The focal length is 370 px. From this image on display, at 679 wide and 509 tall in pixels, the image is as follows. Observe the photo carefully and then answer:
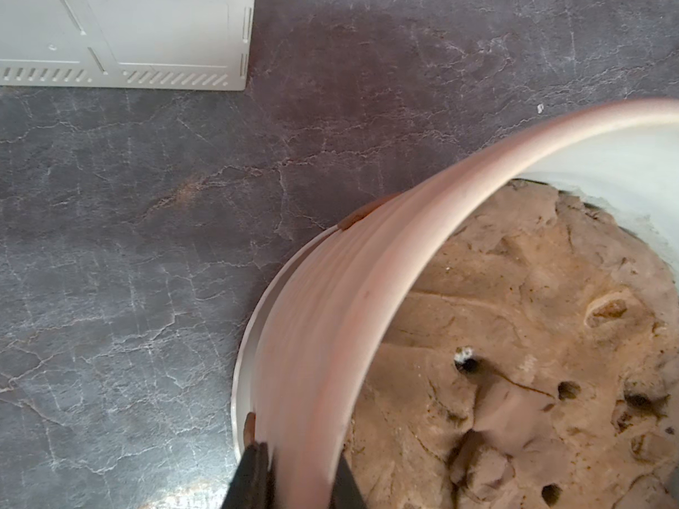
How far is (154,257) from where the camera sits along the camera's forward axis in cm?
22.0

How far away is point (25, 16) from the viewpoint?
0.504 ft

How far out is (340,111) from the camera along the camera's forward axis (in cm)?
26.3

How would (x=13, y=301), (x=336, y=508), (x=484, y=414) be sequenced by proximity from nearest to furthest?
(x=336, y=508), (x=484, y=414), (x=13, y=301)

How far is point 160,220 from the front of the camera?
223 millimetres

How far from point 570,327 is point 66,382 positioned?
0.252 m

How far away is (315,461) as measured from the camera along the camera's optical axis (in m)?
0.073

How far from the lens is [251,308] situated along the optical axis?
23.5 centimetres

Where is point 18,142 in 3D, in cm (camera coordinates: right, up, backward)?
(-19.1, 6.3, -20.1)

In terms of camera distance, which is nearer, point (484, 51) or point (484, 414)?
point (484, 414)

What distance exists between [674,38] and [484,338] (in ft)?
1.227

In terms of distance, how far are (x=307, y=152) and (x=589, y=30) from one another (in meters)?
0.260

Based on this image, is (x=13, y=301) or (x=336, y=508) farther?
(x=13, y=301)

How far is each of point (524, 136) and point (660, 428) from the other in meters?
0.140

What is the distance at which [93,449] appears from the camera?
0.668ft

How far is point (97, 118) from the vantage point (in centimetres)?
21.5

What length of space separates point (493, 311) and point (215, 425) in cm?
17.3

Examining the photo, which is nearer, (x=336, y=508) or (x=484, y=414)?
(x=336, y=508)

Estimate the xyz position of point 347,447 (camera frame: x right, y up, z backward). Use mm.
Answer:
(2, -63, -133)

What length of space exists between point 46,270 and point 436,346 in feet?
0.708

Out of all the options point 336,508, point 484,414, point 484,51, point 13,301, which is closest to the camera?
point 336,508

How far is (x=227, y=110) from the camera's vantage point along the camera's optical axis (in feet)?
0.786

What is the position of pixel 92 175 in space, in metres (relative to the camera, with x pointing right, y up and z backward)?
(-0.151, 0.045, -0.212)
